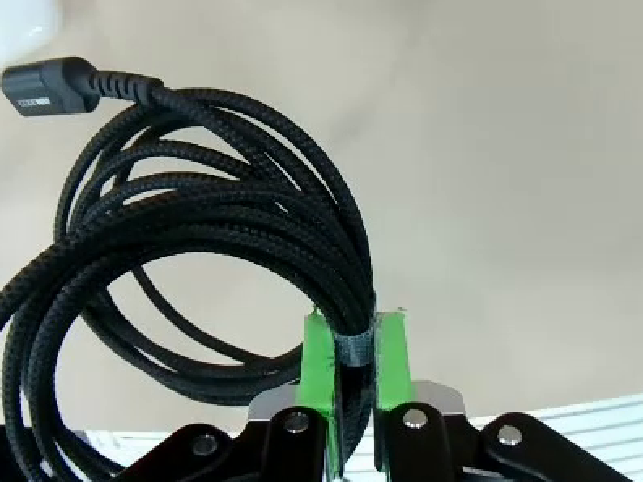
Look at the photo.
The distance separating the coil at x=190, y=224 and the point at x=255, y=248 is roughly 1.6cm.
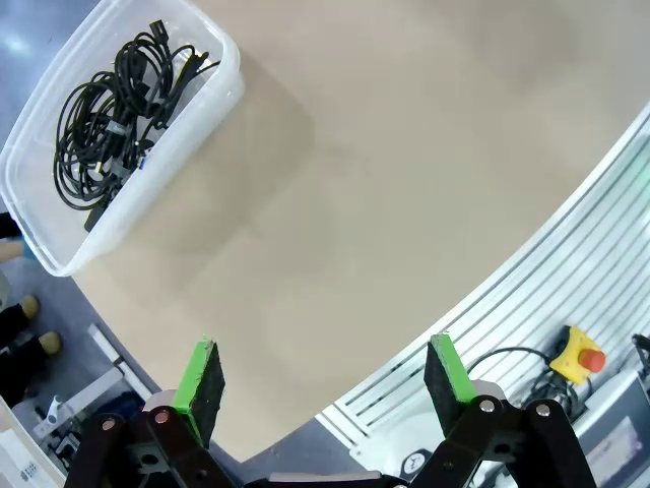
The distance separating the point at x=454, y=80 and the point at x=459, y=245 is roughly 19.9cm.
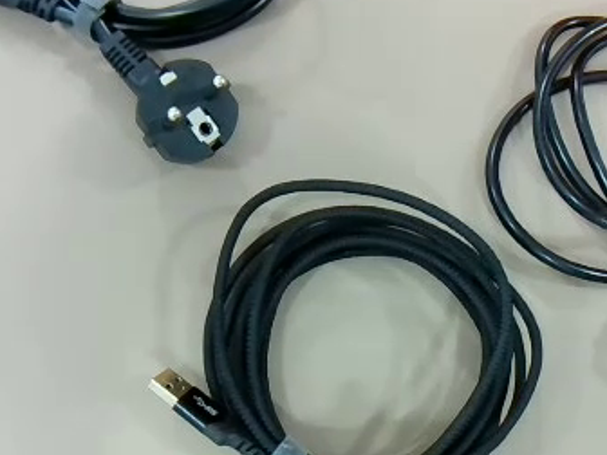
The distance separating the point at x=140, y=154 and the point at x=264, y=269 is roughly 7.5cm.
